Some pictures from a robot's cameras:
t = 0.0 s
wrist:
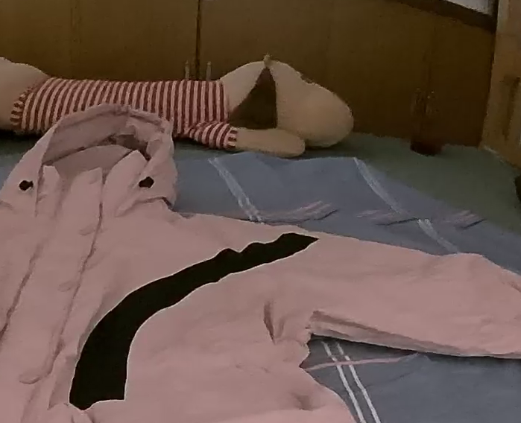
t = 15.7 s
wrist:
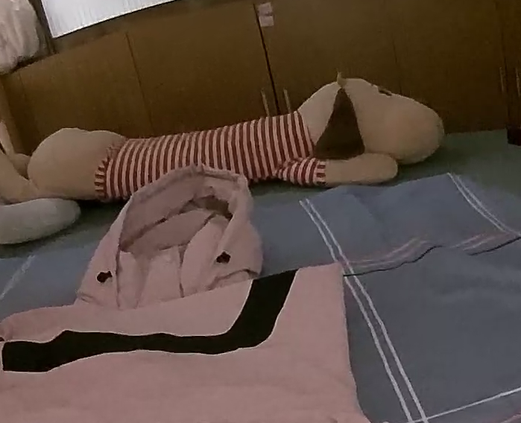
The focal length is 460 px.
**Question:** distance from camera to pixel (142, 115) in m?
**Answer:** 1.37 metres

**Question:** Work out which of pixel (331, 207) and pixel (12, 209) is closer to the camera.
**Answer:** pixel (331, 207)

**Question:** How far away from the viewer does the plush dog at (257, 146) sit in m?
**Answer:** 1.09 metres

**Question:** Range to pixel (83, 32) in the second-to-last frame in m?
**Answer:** 1.28 metres

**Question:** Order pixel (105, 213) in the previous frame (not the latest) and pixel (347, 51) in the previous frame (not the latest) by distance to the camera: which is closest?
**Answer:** pixel (105, 213) in the previous frame (not the latest)

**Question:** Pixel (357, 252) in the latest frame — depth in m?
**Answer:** 0.70 metres

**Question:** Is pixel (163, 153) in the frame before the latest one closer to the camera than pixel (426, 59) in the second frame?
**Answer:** yes

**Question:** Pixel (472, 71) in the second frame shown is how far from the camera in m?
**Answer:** 1.30 metres

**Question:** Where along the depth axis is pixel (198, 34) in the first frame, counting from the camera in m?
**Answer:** 1.35 metres

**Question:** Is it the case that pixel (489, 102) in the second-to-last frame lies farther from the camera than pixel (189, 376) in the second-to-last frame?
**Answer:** yes

